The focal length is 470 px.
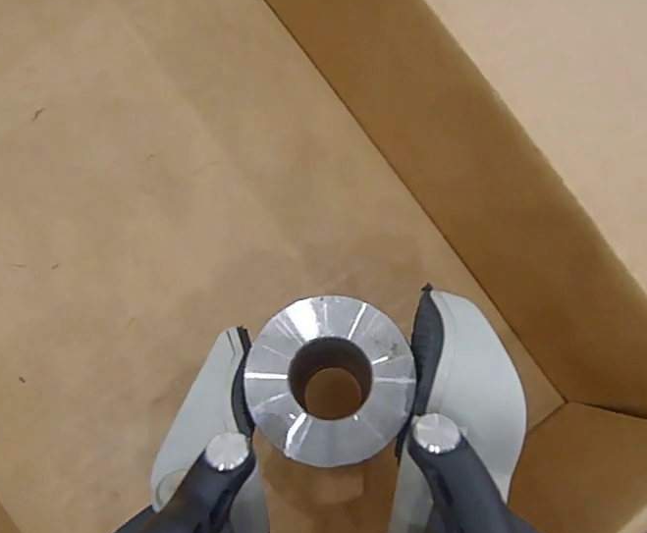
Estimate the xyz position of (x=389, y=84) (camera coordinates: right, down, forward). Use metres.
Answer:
(0.019, -0.053, 0.144)

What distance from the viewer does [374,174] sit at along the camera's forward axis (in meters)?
0.17

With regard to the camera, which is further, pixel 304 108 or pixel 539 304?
pixel 304 108

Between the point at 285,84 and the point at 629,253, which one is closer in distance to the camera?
the point at 629,253

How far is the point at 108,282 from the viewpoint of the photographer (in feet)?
0.56

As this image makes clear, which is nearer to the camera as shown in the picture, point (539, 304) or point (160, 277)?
point (539, 304)

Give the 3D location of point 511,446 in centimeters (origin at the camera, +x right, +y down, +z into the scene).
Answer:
(3.7, 3.6, 8.8)

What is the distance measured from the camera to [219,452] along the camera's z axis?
0.280 feet

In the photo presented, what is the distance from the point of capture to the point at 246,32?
184mm

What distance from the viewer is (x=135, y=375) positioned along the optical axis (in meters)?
0.16

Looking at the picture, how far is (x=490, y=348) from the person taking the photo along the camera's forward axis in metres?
0.10

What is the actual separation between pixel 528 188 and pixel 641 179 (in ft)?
0.09

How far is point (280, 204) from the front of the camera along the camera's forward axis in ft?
0.56

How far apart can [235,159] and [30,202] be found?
75mm

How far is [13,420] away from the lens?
0.530 ft

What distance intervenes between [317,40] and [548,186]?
0.10 meters

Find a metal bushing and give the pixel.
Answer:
[374,395]

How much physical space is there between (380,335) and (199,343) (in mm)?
79
